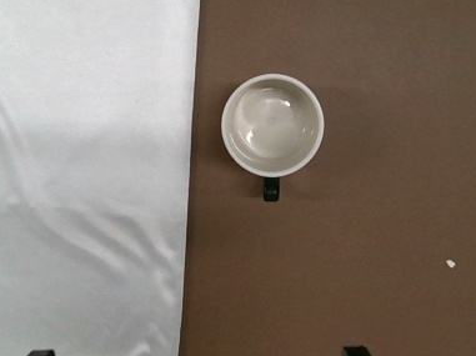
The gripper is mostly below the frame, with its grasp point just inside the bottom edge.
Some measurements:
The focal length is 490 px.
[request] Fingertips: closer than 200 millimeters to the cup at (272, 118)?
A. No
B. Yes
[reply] A.
